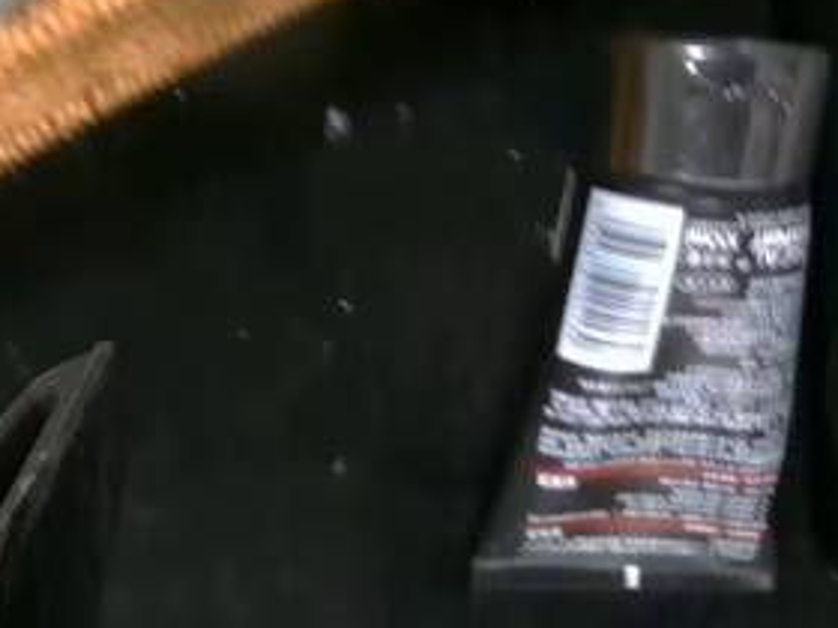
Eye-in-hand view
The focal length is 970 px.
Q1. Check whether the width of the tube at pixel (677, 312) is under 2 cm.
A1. No.

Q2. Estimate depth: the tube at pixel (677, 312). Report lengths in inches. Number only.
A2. 7.7

